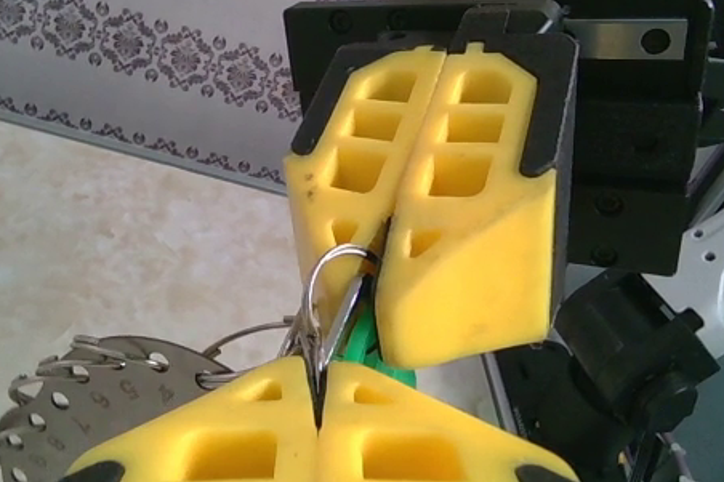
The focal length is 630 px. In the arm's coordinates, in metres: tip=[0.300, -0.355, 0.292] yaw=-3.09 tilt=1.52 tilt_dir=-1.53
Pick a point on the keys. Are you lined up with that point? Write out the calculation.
Keys: at (374, 348)
Going straight down, the gripper lands: below the picture
Error right in the picture ≈ 0.009 m
Error up in the picture ≈ 0.011 m
Picture right, in the arm's axes = (cos(yaw), sin(yaw)) = (cos(-3.09), sin(-3.09)) = (-0.999, -0.052)
Picture up, in the arm's axes = (-sin(yaw), cos(yaw)) = (0.052, -0.999)
Move = error right · picture right + error up · picture up = 0.009 · (-0.999, -0.052) + 0.011 · (0.052, -0.999) = (-0.008, -0.011) m
New position = tip + move = (0.300, -0.355) + (-0.008, -0.011) = (0.292, -0.366) m
Length of the move = √((-0.008)² + (-0.011)²) = 0.014 m
Lined up (within 0.02 m)? 0.014 < 0.02, so yes
